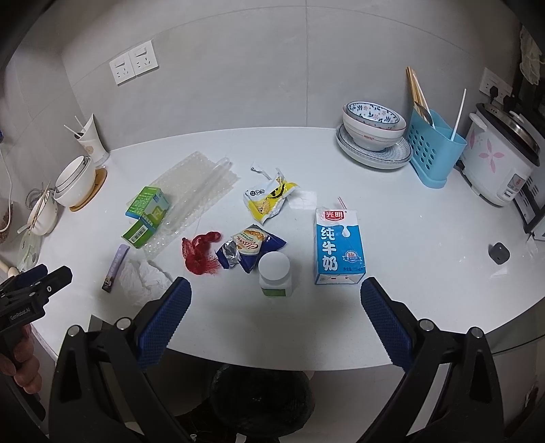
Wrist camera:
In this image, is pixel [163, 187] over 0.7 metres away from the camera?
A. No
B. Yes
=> A
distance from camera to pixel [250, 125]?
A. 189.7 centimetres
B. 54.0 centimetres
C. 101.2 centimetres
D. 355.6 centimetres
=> B
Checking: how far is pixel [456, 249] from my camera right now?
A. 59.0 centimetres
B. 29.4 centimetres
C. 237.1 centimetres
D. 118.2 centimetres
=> B
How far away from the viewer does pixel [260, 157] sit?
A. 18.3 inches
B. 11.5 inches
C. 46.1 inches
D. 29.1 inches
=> A
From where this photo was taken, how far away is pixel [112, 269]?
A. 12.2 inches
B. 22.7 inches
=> A
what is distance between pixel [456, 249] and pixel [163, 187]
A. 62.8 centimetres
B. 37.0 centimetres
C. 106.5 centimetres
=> A
